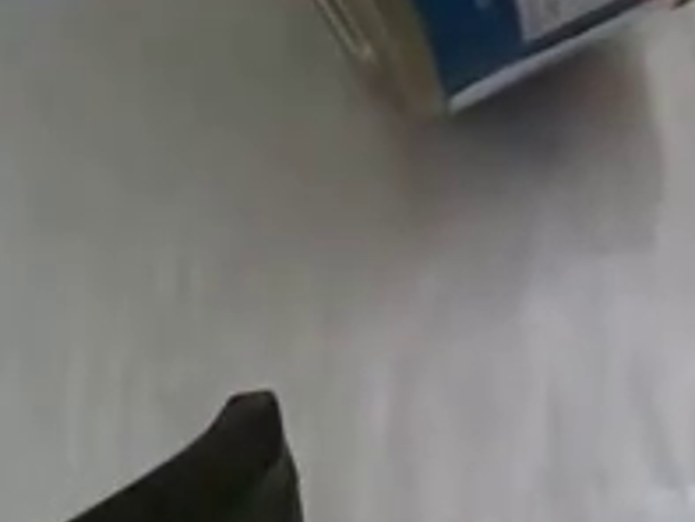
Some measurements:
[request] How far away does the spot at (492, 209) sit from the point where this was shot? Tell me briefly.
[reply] From the viewpoint of this photo, the spot at (492, 209) is 17.5 cm away.
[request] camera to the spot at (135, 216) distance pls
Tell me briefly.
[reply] From the lens, the spot at (135, 216) is about 18.3 cm away.
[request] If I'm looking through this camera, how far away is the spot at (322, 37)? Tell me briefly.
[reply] From the lens, the spot at (322, 37) is about 19.2 cm away.
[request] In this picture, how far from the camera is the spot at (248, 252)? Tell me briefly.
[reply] Seen from the camera, the spot at (248, 252) lies at a depth of 17.8 cm.
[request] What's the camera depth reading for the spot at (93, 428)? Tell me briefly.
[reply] From the viewpoint of this photo, the spot at (93, 428) is 17.0 cm away.
